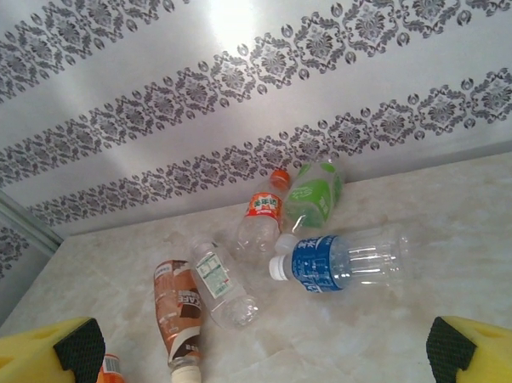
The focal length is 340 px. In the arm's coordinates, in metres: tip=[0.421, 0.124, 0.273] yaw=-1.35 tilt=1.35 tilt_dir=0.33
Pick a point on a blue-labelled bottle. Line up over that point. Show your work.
Blue-labelled bottle: pixel (341, 259)
Going straight down, the gripper lands: below the image
Offset right in the image ≈ -0.003 m
Offset up in the image ≈ 0.181 m
Image right, in the arm's axes = (cos(yaw), sin(yaw)) = (cos(-1.35), sin(-1.35)) = (0.219, -0.976)
Image up, in the arm's axes = (-sin(yaw), cos(yaw)) = (0.976, 0.219)
Move = offset right × image right + offset up × image up = -0.003 × (0.219, -0.976) + 0.181 × (0.976, 0.219) = (0.176, 0.043) m
New position = tip + move = (0.421, 0.124) + (0.176, 0.043) = (0.597, 0.167) m
Distance to move = √(0.176² + 0.043²) = 0.181 m
Already lined up (within 0.02 m)? 0.181 ≥ 0.02, so no
